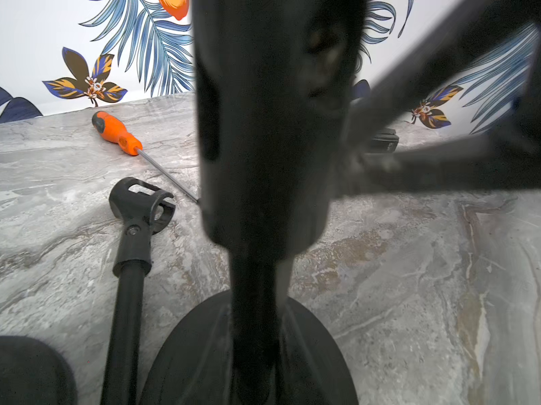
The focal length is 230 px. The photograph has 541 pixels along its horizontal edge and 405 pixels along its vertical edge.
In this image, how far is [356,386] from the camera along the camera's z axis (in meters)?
0.142

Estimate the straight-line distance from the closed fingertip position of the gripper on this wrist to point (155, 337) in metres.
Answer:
0.090

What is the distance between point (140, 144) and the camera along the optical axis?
294 millimetres

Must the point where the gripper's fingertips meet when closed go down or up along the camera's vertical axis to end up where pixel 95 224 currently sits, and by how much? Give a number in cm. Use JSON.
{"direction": "up", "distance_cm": 2.7}

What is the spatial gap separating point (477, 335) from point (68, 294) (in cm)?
29.2

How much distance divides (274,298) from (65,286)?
18.2 cm

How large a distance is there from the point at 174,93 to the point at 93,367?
510 mm

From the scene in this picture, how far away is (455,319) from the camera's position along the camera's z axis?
18.2 centimetres

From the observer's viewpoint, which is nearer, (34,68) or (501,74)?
(34,68)

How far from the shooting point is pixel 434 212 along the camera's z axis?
27.7 centimetres

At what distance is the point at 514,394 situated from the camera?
0.151 metres

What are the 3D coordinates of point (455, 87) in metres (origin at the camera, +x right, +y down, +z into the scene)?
(0.384, -0.226, 0.486)

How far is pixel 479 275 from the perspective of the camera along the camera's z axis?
0.707ft

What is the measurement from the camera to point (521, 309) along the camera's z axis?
0.638ft

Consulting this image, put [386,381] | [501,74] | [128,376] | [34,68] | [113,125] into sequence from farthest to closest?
[501,74], [34,68], [113,125], [386,381], [128,376]

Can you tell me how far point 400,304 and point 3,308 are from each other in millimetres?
280

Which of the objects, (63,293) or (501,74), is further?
(501,74)

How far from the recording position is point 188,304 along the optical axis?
162 millimetres

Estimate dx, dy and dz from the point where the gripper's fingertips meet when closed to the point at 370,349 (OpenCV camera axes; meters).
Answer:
(0.071, 0.045, 0.060)

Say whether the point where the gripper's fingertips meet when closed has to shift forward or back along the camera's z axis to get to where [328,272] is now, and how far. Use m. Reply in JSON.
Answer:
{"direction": "forward", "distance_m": 0.101}

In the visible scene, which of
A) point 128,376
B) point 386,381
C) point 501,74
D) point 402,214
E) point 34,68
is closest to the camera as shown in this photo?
point 128,376

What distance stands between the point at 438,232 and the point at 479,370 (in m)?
0.125

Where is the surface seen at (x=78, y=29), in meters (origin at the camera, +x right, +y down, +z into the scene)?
(-0.329, -0.278, 0.356)

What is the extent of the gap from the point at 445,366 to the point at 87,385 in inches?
8.44

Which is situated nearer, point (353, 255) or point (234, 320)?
point (234, 320)

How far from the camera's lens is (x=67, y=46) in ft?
1.175

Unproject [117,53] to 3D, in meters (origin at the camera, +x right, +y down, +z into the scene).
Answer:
(-0.296, -0.271, 0.410)
